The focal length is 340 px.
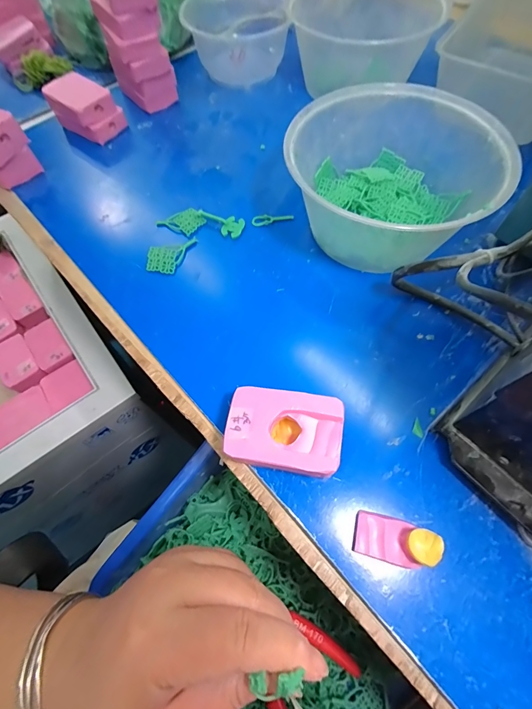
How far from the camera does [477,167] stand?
0.916 ft

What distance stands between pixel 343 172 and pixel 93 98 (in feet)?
0.916

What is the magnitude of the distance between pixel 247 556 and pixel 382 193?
0.359 metres

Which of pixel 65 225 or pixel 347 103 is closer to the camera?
pixel 347 103

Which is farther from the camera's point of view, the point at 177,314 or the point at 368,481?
the point at 177,314

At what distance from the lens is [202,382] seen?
26.2 centimetres

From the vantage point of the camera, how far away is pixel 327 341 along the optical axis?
0.274 meters

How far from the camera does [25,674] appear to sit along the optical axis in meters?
0.160

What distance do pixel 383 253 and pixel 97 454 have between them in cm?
44.9

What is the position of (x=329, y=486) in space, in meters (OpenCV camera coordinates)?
(0.042, 0.087, 0.224)

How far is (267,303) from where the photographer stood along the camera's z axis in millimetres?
289

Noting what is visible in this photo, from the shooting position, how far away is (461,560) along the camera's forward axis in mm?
203

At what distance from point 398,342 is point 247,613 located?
0.207m

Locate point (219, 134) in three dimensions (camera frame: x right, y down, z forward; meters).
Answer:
(-0.054, -0.253, 0.393)

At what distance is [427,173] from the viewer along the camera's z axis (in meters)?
0.322

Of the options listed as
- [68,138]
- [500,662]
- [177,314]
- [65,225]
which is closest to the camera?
[500,662]

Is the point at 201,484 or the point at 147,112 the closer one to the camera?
the point at 201,484

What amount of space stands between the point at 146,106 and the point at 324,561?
0.489 meters

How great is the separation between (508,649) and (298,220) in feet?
1.103

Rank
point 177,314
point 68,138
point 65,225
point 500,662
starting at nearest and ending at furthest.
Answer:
1. point 500,662
2. point 177,314
3. point 65,225
4. point 68,138

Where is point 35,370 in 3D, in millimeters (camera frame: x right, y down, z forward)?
(-307, 21, 456)

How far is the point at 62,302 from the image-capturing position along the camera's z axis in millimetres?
474

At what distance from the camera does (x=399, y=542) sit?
0.202 m
